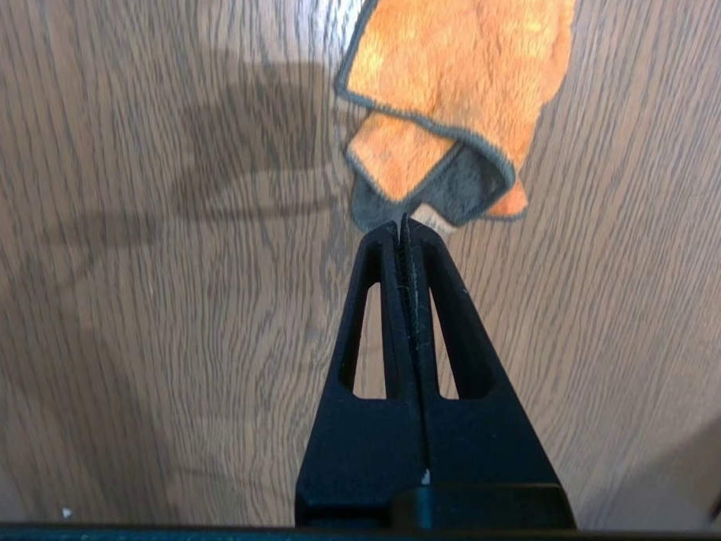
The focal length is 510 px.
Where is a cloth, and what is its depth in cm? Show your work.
Position in the image: (453, 68)
Opposite edges: (349, 101), (547, 101)
Apparent size = 547 - 349 = 198 px
Actual size ~ 10.0 cm
Depth = focal length * actual size / apparent size = 510 * 10.0 / 198 = 25.8 cm
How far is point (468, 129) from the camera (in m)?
0.240
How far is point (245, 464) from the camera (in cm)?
39.8
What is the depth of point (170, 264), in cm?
30.9
